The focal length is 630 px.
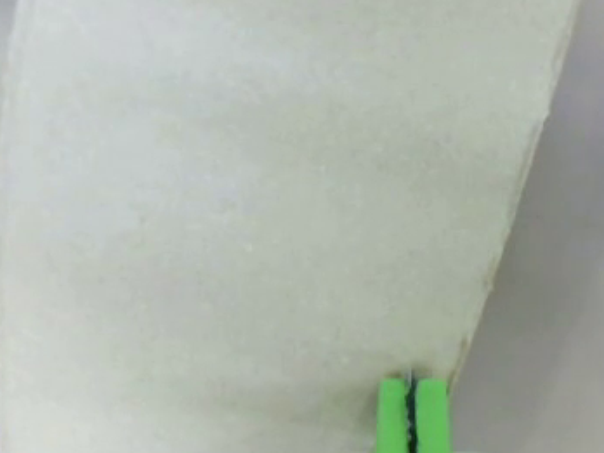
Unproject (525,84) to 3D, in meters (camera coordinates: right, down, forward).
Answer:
(0.041, -0.027, 0.109)

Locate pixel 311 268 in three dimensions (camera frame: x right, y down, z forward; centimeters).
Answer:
(0.2, 0.9, 12.8)

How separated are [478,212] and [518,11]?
1.58 inches

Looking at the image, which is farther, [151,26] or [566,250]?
[566,250]

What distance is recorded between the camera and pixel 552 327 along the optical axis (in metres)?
0.239

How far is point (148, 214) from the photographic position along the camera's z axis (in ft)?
0.426

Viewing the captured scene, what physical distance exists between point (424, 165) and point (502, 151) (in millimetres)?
15

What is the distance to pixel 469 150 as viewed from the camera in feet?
0.378

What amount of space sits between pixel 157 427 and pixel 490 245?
9.3 centimetres

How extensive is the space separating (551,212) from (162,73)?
0.166m

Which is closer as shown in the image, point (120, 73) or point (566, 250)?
point (120, 73)

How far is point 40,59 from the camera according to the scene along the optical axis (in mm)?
124

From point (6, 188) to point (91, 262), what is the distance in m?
0.030

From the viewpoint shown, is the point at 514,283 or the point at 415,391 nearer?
the point at 415,391

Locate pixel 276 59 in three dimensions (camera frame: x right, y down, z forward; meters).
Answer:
(-0.005, -0.032, 0.115)

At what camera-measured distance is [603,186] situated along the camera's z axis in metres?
0.221

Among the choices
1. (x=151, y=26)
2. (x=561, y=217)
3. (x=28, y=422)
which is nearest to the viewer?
(x=151, y=26)

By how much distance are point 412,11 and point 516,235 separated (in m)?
0.145

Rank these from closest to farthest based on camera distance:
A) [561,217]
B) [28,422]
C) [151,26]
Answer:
[151,26] < [28,422] < [561,217]

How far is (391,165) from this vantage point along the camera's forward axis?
0.390 feet

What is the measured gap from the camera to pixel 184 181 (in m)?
0.126

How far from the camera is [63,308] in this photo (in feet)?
0.470

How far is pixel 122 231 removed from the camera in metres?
0.132
